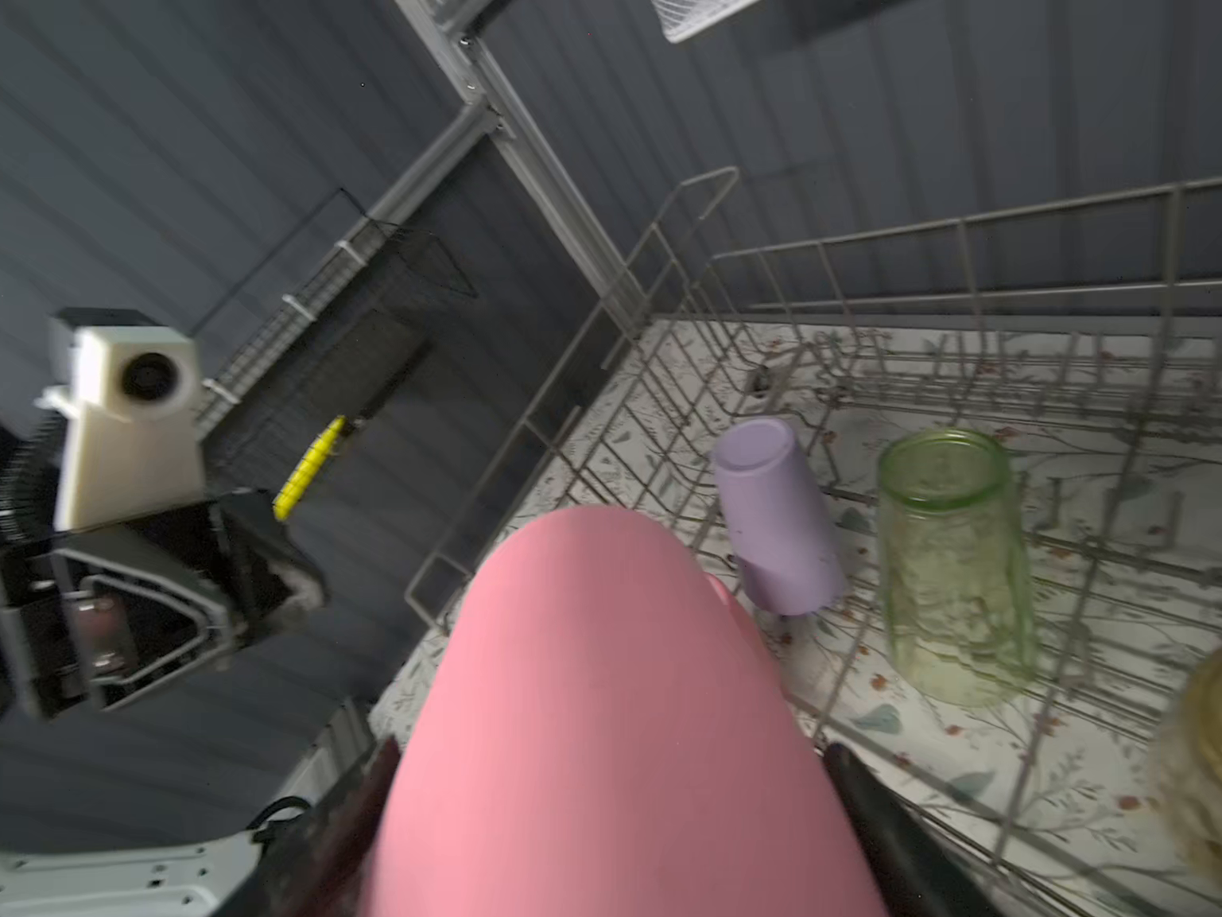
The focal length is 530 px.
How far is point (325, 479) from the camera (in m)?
0.707
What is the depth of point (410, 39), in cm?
66.0
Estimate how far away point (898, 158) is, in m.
0.474
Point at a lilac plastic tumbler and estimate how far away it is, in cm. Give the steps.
Pixel: (769, 491)
Endpoints: (748, 419), (804, 613)
Span in the image = √((804 − 748)² + (613 − 419)²) = 202 px
Actual span ≈ 14.0 cm
Distance = focal length × actual span / span in the image = 530 × 14.0 / 202 = 36.7 cm
